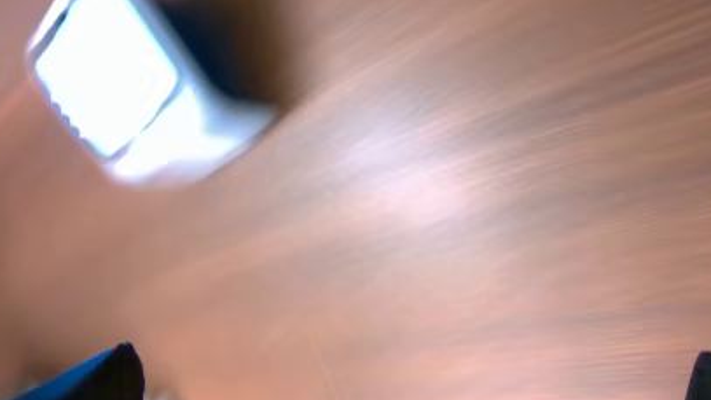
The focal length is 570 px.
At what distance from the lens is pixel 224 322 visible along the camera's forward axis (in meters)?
0.425

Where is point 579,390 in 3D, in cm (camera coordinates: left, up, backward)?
(-11.2, -9.5, -27.8)

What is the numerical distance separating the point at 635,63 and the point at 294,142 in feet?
0.663

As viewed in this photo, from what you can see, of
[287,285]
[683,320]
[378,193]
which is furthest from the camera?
[287,285]

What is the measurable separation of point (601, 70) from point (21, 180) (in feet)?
1.717

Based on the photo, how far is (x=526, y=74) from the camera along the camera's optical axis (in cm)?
26.4

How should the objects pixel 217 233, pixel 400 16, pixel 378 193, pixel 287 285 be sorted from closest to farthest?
pixel 400 16
pixel 378 193
pixel 287 285
pixel 217 233

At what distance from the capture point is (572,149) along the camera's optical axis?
25.9 centimetres

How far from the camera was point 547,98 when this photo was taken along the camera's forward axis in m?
0.261

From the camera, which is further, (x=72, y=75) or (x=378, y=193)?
(x=72, y=75)

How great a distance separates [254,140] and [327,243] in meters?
0.084

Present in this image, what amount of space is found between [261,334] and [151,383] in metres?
0.147

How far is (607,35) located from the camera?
0.240 meters

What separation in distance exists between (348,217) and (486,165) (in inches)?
3.76

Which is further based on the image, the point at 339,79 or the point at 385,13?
the point at 339,79

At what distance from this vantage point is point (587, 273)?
26.5 cm

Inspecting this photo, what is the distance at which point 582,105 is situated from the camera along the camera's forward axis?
252 mm

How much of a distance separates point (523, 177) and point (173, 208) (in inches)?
10.62

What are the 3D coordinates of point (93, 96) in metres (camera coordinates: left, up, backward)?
(0.162, 0.065, -0.367)

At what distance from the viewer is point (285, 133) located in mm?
360

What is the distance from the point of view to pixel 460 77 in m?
0.285

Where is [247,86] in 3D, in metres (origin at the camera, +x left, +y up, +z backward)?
(0.069, 0.074, -0.372)

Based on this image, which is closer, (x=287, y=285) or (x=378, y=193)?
(x=378, y=193)
